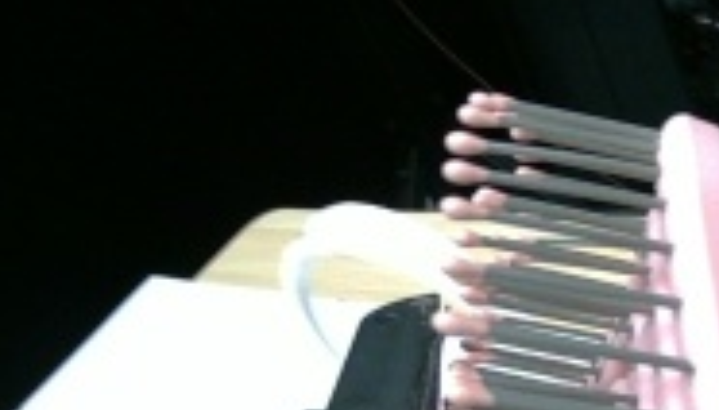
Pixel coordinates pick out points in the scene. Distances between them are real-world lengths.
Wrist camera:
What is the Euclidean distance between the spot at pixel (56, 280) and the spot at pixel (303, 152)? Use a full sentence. The spot at pixel (56, 280) and the spot at pixel (303, 152) are 0.411 metres apart.
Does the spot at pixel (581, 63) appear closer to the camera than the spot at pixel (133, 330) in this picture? No.
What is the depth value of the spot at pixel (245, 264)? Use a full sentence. In this image, the depth of the spot at pixel (245, 264) is roughly 0.573 metres.
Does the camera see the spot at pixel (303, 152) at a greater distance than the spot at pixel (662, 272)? Yes.
